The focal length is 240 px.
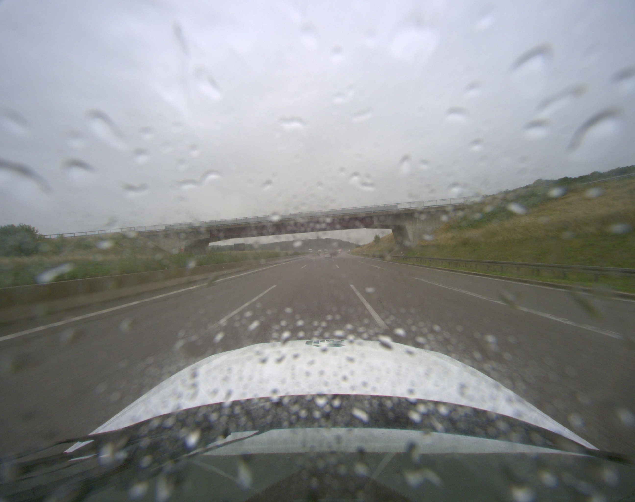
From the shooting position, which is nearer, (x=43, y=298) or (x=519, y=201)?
(x=43, y=298)

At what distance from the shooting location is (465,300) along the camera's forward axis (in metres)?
6.98

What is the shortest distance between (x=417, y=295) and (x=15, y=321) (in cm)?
1049

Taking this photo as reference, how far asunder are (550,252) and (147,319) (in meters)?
21.3

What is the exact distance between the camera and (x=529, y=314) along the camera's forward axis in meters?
5.43

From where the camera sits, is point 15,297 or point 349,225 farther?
point 349,225

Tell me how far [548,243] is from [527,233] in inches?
127

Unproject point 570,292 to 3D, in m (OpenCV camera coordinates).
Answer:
(8.49, 1.45, 8.13)

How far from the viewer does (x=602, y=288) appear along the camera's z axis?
8.68 metres

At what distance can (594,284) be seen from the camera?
9355 millimetres

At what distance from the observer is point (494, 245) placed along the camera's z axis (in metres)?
21.8

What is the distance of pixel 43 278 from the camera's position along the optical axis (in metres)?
6.90

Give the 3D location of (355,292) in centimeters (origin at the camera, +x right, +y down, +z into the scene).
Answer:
(122, 154, 861)

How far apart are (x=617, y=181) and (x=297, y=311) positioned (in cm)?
4021

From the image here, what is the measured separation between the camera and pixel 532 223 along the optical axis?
63.8 ft

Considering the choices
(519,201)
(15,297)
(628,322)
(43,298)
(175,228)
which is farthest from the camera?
(175,228)

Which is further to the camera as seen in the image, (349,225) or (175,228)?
(175,228)

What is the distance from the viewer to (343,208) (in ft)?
147

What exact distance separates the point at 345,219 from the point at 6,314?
4296 cm

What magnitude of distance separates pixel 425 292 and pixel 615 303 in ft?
15.5

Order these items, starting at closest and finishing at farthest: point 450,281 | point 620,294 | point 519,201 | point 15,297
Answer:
point 15,297, point 620,294, point 450,281, point 519,201

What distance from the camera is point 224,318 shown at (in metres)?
5.46

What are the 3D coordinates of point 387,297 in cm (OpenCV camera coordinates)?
(208, 152, 757)
